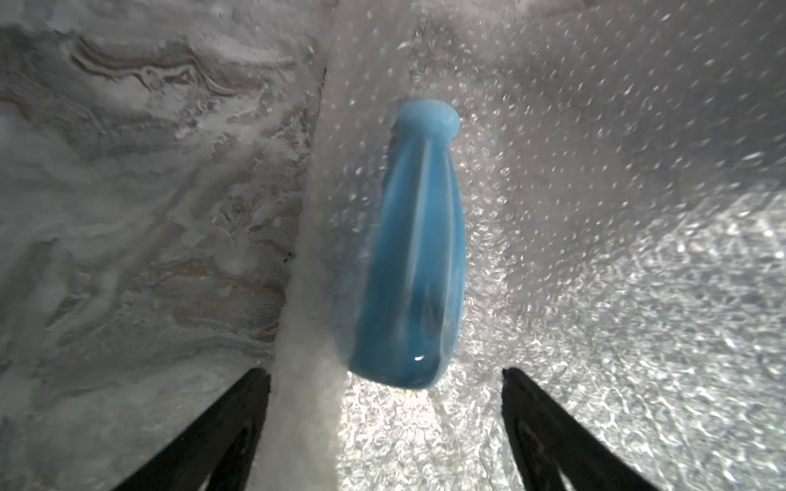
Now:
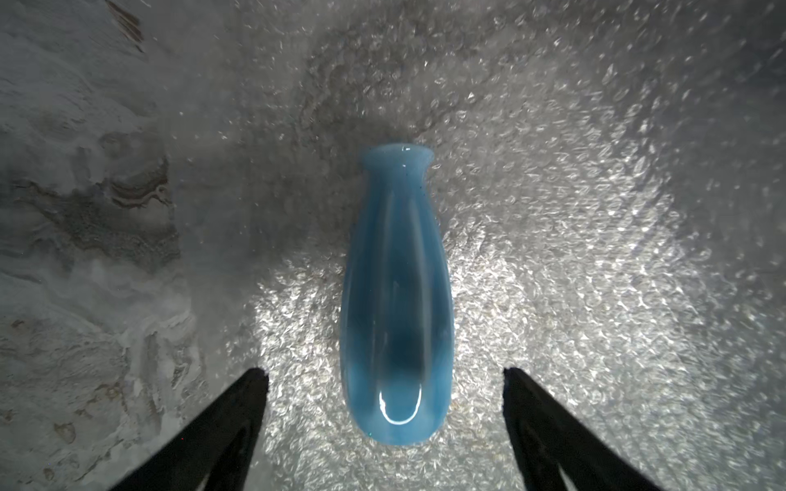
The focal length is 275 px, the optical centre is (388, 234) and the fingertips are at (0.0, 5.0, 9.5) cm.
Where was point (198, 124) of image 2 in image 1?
[227, 28]
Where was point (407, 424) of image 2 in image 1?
[422, 362]
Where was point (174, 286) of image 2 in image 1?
[117, 186]
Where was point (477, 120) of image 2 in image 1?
[486, 127]
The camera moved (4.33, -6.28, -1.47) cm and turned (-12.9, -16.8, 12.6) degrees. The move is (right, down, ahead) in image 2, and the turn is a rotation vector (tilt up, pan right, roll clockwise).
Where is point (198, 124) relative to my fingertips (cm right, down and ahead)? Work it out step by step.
Match in image 1: (227, 28)
Lens distortion: small
With the camera's turn undone = (227, 28) rotated by (12.9, 16.8, -12.6) degrees = (255, -8)
Parallax in y = -8 - 124 = -132 px
Pixels from centre = -8 - 234 = -242 px
Depth = (focal length * move down - pixels from centre * move ahead) / parallax = (275 * (-6.28) - (-242) * (-1.47)) / (-132) = (-1727 - 355.74) / (-132) = -2082.74 / (-132) = 15.8 cm
Right of the camera: about -10.9 cm
Down from the camera: about -5.9 cm
Offset = (right, down, depth) - fingertips = (-10.9, -5.9, 15.8) - (0.0, 5.0, 9.5) = (-10.9, -10.9, 6.3) cm
Between the fingers? no
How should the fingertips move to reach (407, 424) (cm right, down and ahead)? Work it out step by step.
Match in image 1: (422, 362)
Lens distortion: small
With the camera's turn undone = (422, 362) rotated by (12.9, 16.8, -12.6) degrees = (525, 282)
Parallax in y = 282 - 424 = -142 px
Pixels from centre = 282 - 234 = 48 px
Depth = (focal length * move down - pixels from centre * move ahead) / parallax = (275 * (-6.28) - 48 * (-1.47)) / (-142) = (-1727 - (-70.56)) / (-142) = -1656.44 / (-142) = 11.7 cm
Right of the camera: about 0.8 cm
Down from the camera: about 7.6 cm
Offset = (right, down, depth) - fingertips = (0.8, 7.6, 11.7) - (0.0, 5.0, 9.5) = (0.8, 2.6, 2.2) cm
Between the fingers? no
